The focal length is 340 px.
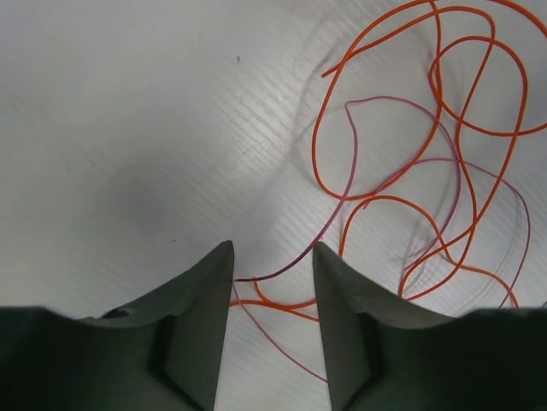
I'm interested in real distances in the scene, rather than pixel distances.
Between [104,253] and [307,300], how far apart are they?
4.49 inches

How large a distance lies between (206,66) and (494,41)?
0.165 metres

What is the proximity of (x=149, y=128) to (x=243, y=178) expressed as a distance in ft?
0.174

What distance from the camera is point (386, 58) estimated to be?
0.177m

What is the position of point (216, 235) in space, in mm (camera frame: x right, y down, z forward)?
(-26, 11, 180)

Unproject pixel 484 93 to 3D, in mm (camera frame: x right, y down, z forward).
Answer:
(130, -72, 190)

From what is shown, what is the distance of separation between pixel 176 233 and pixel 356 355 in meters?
0.130

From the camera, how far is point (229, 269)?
0.439 feet

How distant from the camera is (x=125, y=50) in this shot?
0.518 feet

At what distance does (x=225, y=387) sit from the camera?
198mm

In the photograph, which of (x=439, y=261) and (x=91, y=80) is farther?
(x=439, y=261)

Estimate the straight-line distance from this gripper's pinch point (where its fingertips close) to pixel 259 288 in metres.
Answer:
0.047

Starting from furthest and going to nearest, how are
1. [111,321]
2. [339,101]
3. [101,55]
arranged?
[339,101], [101,55], [111,321]

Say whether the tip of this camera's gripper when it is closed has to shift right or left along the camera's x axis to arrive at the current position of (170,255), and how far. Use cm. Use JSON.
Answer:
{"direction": "left", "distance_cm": 4.9}

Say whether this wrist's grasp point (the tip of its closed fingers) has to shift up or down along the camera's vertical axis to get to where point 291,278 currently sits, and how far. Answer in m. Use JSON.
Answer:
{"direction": "down", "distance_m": 0.019}

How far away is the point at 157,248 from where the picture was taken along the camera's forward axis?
0.580 feet

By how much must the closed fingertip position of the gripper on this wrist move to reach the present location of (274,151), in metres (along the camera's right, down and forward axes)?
(0.007, -0.051, 0.027)

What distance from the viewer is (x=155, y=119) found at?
0.165 meters

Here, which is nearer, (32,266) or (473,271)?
(32,266)

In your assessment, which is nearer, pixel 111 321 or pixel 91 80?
pixel 111 321

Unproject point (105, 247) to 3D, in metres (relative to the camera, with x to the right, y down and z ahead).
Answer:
(-0.082, 0.016, 0.173)

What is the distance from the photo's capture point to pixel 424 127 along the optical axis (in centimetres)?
18.8

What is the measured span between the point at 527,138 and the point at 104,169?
24.8cm

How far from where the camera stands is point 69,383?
38 millimetres

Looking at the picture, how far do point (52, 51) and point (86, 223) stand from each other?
8.2 cm

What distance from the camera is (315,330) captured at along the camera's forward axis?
7.88 inches

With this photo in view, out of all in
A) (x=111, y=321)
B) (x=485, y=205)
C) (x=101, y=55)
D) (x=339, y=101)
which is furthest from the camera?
(x=485, y=205)
